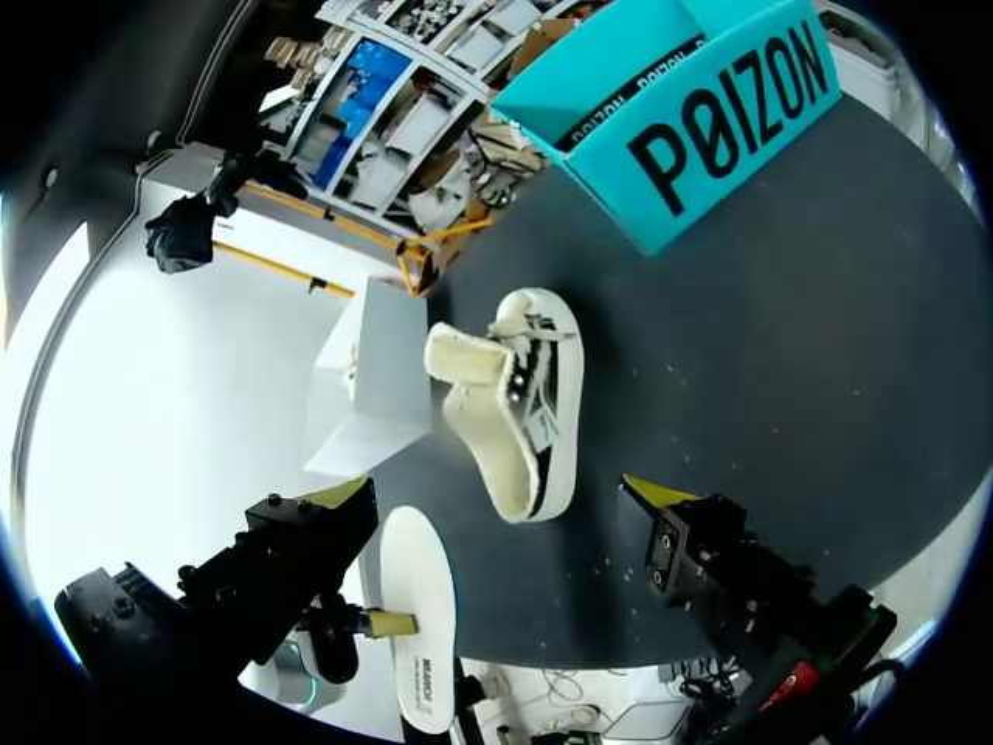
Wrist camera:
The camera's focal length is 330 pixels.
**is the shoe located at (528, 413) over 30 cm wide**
No.

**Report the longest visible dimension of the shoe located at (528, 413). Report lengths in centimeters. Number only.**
20.3

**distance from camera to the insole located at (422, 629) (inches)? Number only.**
8.5

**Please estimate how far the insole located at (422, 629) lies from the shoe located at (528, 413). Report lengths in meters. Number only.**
0.225

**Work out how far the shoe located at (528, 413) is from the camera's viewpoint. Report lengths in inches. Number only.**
11.5

